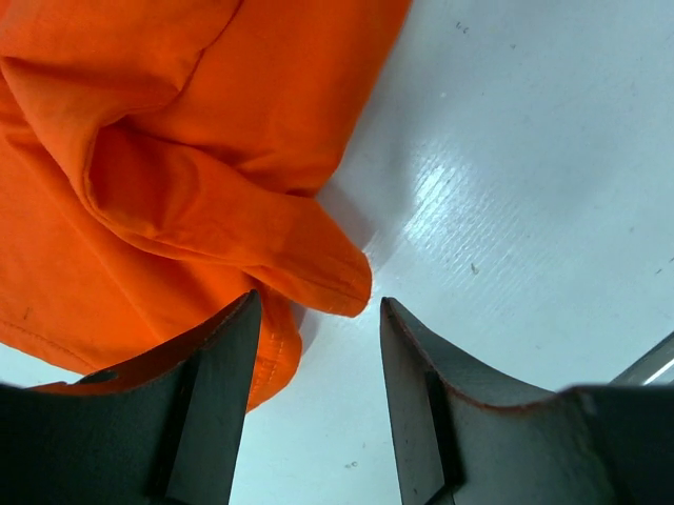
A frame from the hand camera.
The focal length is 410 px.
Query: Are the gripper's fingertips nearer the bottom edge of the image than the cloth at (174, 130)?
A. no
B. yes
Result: B
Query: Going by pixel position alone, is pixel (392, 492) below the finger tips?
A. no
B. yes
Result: B
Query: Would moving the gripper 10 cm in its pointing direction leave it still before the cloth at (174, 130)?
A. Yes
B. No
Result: B
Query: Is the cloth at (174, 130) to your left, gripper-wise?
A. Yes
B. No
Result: A
